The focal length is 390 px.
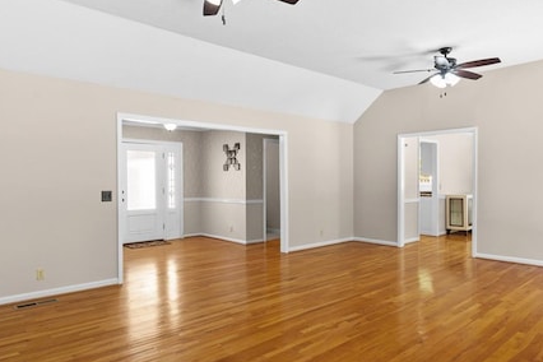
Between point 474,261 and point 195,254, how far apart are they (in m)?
4.68

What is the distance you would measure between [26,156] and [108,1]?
1.93 metres

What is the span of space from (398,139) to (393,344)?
505cm

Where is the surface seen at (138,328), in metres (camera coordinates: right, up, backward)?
(-1.20, -1.34, -3.56)

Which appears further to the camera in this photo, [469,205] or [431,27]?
[469,205]

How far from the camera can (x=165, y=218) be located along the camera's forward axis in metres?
8.82

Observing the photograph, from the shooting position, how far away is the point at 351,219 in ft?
27.2

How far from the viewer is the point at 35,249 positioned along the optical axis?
444 centimetres

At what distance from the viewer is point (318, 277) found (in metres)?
5.28

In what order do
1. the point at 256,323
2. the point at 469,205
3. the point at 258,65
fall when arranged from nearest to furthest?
1. the point at 256,323
2. the point at 258,65
3. the point at 469,205

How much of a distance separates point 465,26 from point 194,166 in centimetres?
651

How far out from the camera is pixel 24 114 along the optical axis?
14.4ft

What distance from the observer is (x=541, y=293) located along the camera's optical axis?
4.39m

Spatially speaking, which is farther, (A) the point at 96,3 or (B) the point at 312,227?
(B) the point at 312,227

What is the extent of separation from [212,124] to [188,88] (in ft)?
2.30

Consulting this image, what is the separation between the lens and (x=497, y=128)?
20.0 ft

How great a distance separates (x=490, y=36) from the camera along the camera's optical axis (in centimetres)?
469

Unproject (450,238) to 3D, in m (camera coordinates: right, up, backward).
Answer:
(3.91, -1.27, -8.37)

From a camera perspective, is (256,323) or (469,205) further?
(469,205)

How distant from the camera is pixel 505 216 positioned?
603 centimetres

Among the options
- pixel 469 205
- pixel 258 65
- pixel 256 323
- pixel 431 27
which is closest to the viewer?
pixel 256 323

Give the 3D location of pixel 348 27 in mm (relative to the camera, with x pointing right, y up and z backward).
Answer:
(876, 1731, -4404)

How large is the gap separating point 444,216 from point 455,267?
3580 mm
